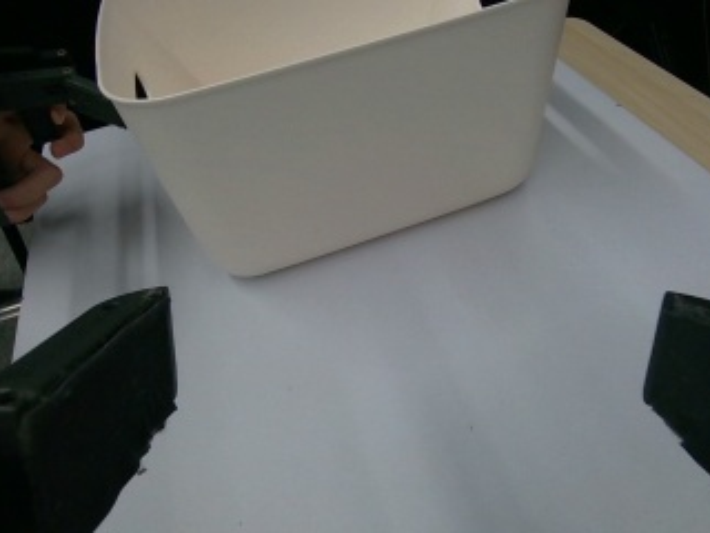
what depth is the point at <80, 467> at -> 6.2 centimeters.
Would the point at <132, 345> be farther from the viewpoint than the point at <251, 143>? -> No.
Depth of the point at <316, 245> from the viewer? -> 32.2 centimeters.
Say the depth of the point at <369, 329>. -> 30.3 centimeters.
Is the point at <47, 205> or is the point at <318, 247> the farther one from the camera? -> The point at <47, 205>.
